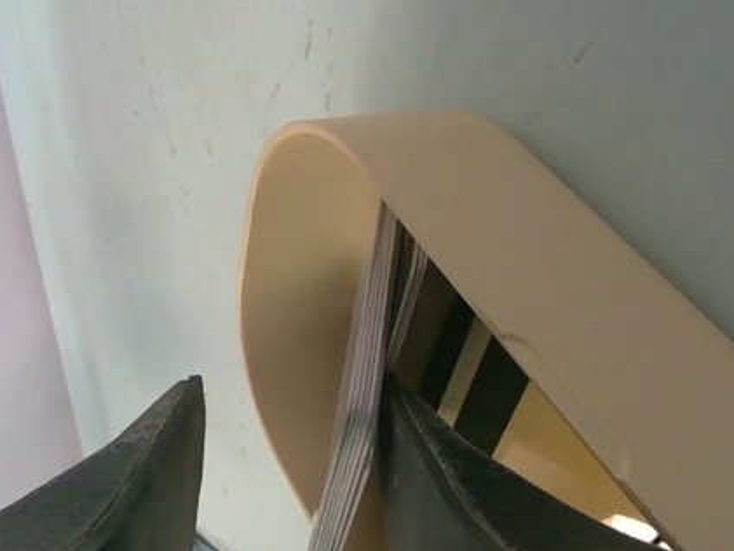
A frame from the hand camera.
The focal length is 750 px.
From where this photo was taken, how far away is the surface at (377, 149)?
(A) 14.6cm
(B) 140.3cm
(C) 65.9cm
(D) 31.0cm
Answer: (A)
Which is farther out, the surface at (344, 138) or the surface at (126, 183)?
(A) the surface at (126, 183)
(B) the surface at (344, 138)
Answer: (A)
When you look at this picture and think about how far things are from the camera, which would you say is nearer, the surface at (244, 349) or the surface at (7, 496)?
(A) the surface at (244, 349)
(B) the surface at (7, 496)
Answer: (A)
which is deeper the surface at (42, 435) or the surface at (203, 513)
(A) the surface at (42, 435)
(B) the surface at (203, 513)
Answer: (A)
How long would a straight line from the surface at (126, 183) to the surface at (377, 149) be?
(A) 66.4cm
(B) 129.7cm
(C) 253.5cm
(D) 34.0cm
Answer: (D)
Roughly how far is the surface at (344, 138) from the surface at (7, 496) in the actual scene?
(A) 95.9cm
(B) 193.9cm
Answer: (A)
